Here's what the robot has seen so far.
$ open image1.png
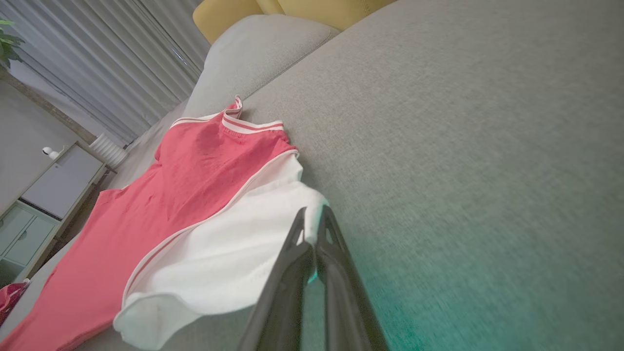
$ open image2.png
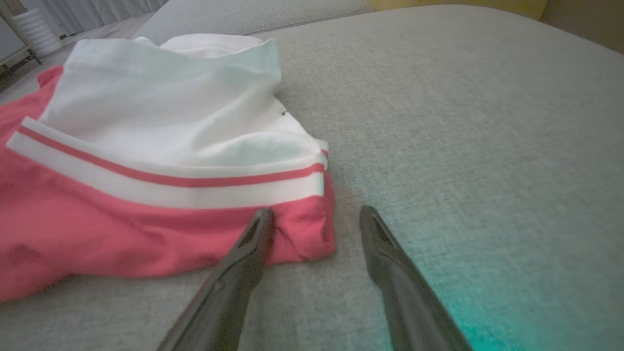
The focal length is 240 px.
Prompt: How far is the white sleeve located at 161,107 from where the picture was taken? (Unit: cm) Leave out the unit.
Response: 11.4

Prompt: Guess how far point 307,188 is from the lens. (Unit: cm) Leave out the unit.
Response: 9.9

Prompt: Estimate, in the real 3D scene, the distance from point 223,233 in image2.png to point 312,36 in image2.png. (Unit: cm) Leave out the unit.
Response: 21.9

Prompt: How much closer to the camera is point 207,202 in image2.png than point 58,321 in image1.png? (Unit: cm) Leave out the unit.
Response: 12.3

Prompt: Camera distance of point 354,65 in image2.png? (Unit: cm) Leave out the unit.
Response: 17.5

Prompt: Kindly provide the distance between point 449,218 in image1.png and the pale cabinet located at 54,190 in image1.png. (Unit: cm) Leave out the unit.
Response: 289.8

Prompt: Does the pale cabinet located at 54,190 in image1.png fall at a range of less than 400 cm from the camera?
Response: Yes

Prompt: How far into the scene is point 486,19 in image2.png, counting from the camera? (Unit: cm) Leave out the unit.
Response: 22.4

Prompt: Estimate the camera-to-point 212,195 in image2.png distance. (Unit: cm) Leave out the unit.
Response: 9.8

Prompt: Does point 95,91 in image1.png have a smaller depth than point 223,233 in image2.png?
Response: No

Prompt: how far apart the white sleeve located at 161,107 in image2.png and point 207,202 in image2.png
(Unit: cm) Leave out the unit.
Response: 5.7

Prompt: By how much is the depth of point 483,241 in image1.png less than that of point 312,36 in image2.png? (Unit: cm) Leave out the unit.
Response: 12.0

